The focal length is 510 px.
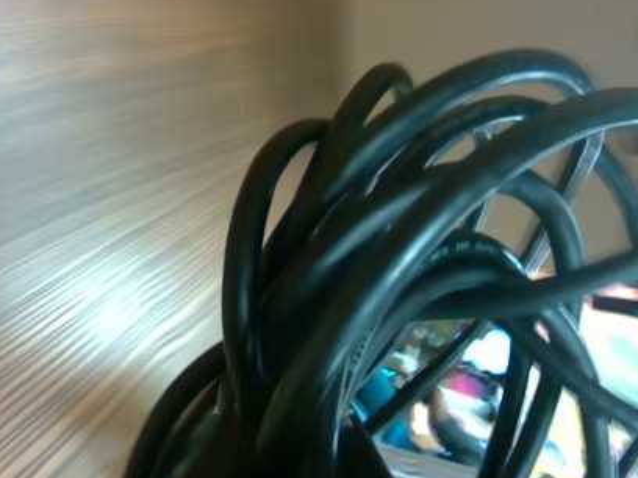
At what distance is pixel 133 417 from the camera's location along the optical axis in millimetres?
431

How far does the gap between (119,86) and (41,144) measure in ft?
0.27

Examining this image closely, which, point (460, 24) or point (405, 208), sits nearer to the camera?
point (405, 208)

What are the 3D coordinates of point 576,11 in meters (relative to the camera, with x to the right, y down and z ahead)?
(0.344, -0.306, 0.703)

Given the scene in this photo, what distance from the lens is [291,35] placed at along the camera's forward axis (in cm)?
62.8

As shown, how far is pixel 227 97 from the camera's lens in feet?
1.66

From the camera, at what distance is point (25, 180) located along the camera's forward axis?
11.75 inches

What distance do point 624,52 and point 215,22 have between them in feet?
1.83

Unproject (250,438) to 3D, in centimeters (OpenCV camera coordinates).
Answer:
(-1.1, 3.2, 8.1)

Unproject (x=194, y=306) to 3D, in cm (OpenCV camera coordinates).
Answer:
(-12.5, 6.8, 50.0)

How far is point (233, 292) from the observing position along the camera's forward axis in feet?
0.28

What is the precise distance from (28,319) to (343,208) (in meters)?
0.30

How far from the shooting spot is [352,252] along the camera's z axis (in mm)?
86

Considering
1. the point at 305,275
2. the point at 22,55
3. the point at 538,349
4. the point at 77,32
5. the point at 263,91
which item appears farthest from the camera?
the point at 263,91

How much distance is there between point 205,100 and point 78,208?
17.8cm

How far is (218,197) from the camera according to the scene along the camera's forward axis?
0.51 meters

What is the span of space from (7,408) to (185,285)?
0.20 m

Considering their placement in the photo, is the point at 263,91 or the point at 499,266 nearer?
the point at 499,266

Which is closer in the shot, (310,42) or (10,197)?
(10,197)

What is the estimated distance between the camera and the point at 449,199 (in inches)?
3.27

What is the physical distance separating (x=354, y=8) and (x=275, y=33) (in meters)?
0.26

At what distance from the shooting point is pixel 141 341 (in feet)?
1.40

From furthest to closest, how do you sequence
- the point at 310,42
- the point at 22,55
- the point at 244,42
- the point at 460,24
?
the point at 460,24, the point at 310,42, the point at 244,42, the point at 22,55
